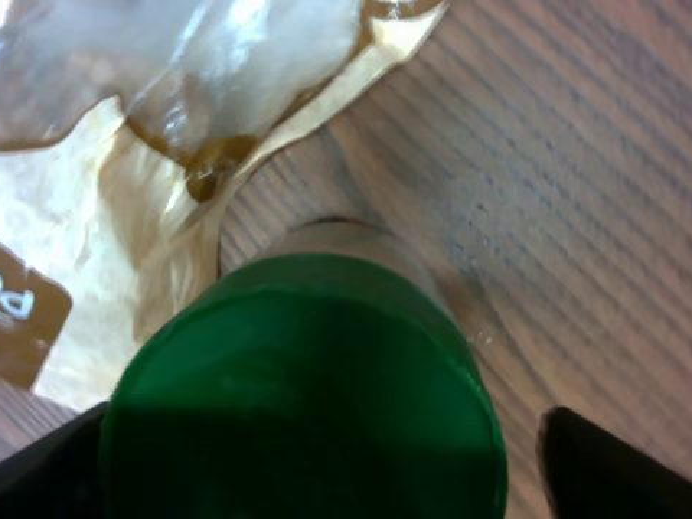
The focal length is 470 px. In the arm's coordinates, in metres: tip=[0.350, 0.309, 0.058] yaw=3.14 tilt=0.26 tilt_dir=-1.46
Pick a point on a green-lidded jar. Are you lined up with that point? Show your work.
Green-lidded jar: pixel (300, 404)
Where the gripper would land: (345, 429)
Gap right in the picture ≈ -0.006 m
Gap up in the picture ≈ 0.017 m
Picture right, in the arm's axes = (cos(yaw), sin(yaw)) = (cos(3.14), sin(3.14)) = (-1.000, 0.002)
Picture up, in the arm's axes = (-sin(yaw), cos(yaw)) = (-0.002, -1.000)
Move = gap right × picture right + gap up × picture up = -0.006 × (-1.000, 0.002) + 0.017 × (-0.002, -1.000) = (0.006, -0.017) m
Goal = tip + move = (0.350, 0.309) + (0.006, -0.017) = (0.356, 0.292) m
Length of the move = √(0.006² + (-0.017)²) = 0.018 m
Lined up (within 0.02 m)? 0.018 < 0.02, so yes
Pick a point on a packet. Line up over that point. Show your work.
Packet: pixel (82, 131)
Where the gripper would land: (345, 429)
Gap right in the picture ≈ -0.065 m
Gap up in the picture ≈ 0.061 m
Picture right, in the arm's axes = (cos(yaw), sin(yaw)) = (cos(3.14), sin(3.14)) = (-1.000, 0.002)
Picture up, in the arm's axes = (-sin(yaw), cos(yaw)) = (-0.002, -1.000)
Move = gap right × picture right + gap up × picture up = -0.065 × (-1.000, 0.002) + 0.061 × (-0.002, -1.000) = (0.065, -0.061) m
Goal = tip + move = (0.350, 0.309) + (0.065, -0.061) = (0.415, 0.248) m
Length of the move = √(0.065² + (-0.061)²) = 0.089 m
Lined up before moving (within 0.02 m)? 0.089 ≥ 0.02, so no
